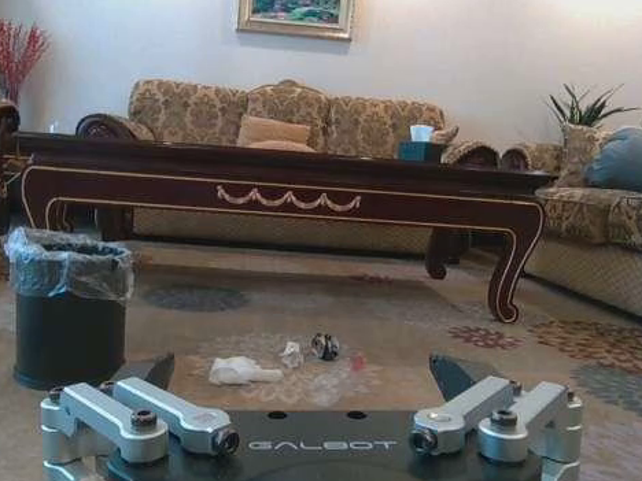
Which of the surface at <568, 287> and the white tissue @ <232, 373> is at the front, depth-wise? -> white tissue @ <232, 373>
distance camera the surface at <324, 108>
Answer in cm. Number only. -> 354.3
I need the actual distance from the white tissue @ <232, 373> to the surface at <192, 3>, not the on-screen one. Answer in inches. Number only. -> 125.8
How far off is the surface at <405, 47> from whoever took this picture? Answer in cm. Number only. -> 380.5
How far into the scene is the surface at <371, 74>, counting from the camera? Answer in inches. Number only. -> 149.7
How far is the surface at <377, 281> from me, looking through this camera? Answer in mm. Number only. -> 2371
